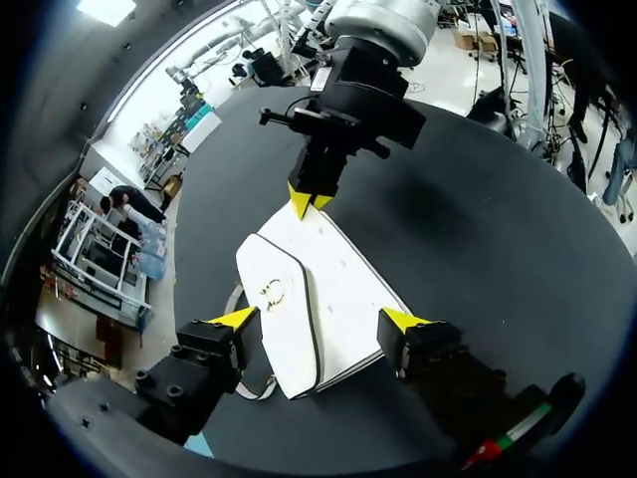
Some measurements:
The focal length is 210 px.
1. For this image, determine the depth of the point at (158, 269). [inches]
95.5 inches
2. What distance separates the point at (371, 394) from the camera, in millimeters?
156 millimeters
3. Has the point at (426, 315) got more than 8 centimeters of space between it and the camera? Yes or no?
Yes
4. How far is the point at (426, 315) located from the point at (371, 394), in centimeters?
9.4 centimeters
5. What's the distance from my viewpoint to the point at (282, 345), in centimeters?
17.1 centimeters
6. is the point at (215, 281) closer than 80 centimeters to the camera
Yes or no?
Yes
